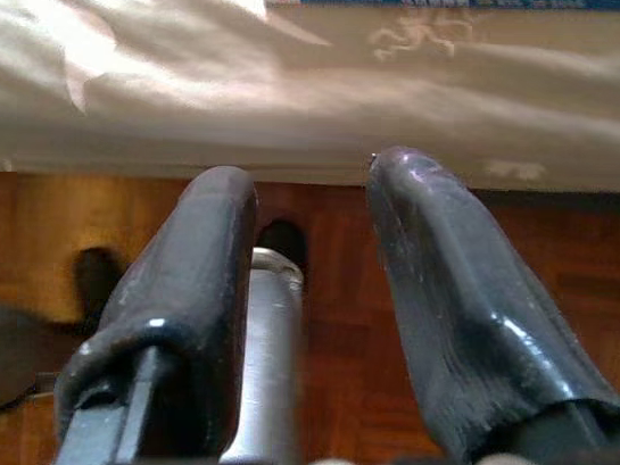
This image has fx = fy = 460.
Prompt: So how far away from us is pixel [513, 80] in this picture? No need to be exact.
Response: 216 millimetres

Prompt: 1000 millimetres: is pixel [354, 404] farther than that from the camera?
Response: No

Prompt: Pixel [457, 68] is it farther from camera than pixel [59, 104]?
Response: No

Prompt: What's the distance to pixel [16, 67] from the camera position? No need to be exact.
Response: 238 millimetres

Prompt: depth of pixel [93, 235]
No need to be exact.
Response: 710 millimetres

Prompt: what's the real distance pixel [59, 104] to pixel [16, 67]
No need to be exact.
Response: 26 millimetres

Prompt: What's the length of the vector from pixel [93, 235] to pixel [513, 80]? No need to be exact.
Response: 664 millimetres

